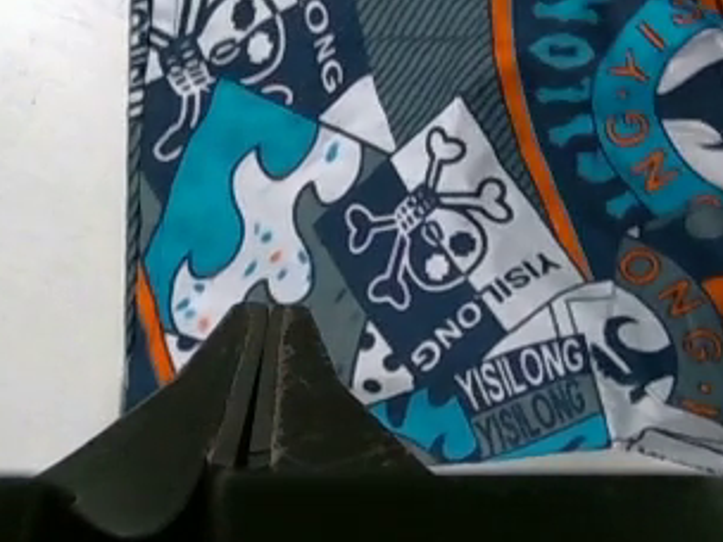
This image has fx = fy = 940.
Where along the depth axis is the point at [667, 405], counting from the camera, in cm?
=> Its depth is about 49 cm.
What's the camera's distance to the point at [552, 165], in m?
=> Estimated at 0.46 m.
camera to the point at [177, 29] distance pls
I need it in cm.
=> I'd say 37 cm.
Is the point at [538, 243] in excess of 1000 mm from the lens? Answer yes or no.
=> no
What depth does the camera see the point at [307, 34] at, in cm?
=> That's 40 cm.
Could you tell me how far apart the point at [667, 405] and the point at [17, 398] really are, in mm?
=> Best guess: 317 mm.
